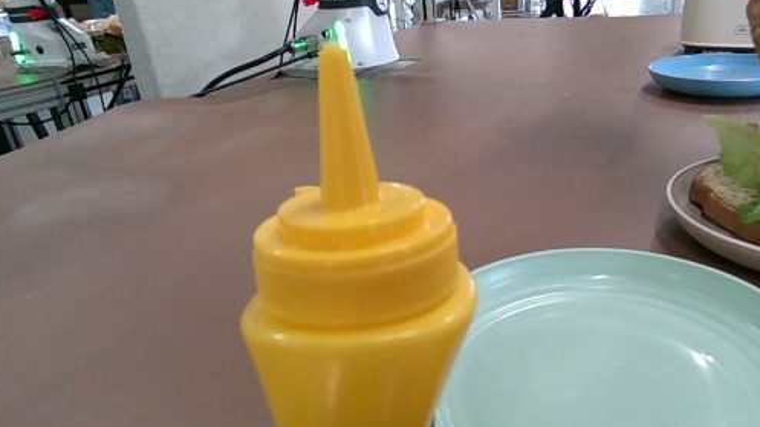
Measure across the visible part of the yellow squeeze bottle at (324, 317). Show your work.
Actual size ≈ 3.5 cm
Endpoints: (255, 296), (453, 356)
Size in the image = √((453 - 255)² + (356 - 296)²) = 207 px
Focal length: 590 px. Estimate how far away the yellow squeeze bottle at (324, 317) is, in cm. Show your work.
Distance = focal length · actual size / size in the image = 590 · 3.5 / 207 = 10.0 cm
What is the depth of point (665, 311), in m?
0.328
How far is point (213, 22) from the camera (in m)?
1.224
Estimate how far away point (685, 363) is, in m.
0.294
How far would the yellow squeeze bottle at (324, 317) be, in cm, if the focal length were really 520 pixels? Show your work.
Distance = focal length · actual size / size in the image = 520 · 3.5 / 207 = 8.8 cm
